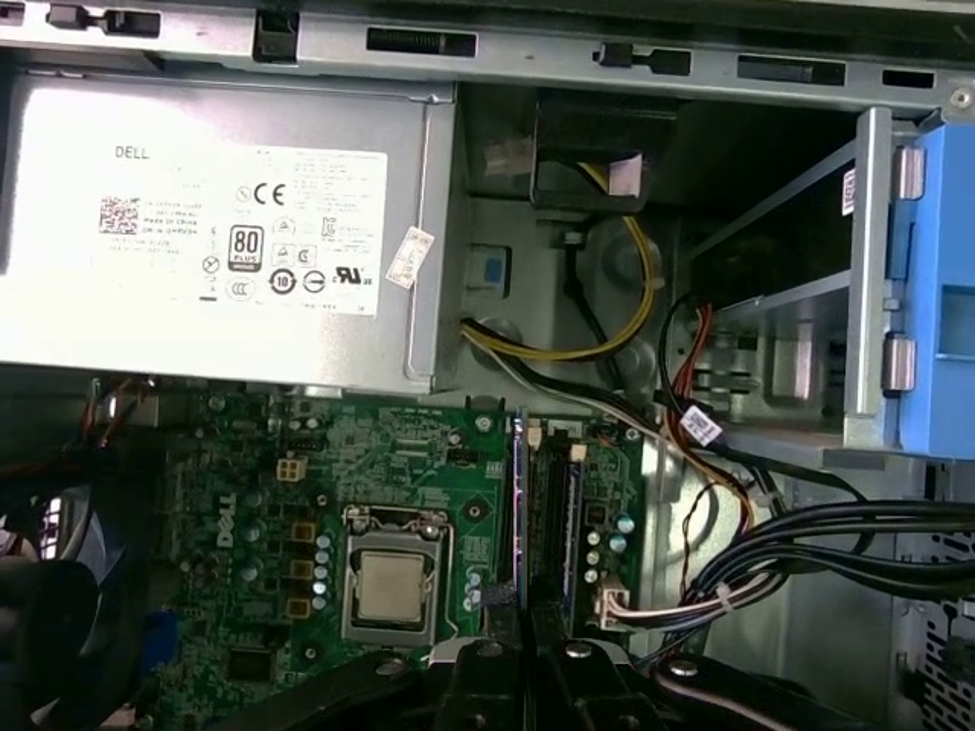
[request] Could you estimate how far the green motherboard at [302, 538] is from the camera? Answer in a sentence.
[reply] The estimated depth of the green motherboard at [302, 538] from the camera is 11.3 in.
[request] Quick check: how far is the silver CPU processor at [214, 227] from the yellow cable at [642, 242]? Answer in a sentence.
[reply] The estimated distance from the yellow cable at [642, 242] to the silver CPU processor at [214, 227] is 6.5 in.
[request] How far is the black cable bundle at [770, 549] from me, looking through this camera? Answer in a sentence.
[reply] The distance from the camera to the black cable bundle at [770, 549] is 8.9 in.
